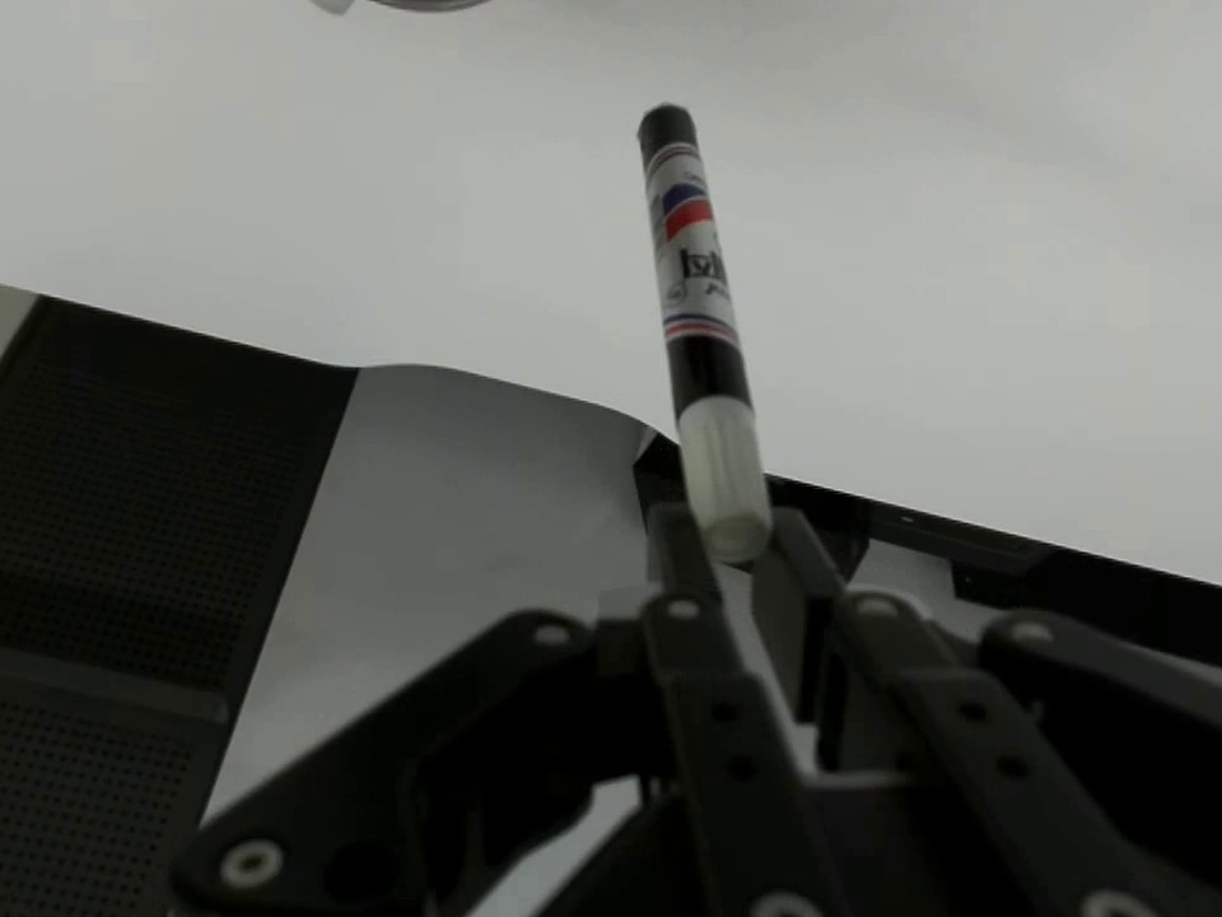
Before the grasp: does the marker at column 699, row 280 fit within a 0.033 metres grip aperture?
yes
Can you tell how far the marker at column 699, row 280 is from the camera? Answer in a sentence.
The marker at column 699, row 280 appears at a camera distance of 0.195 metres.
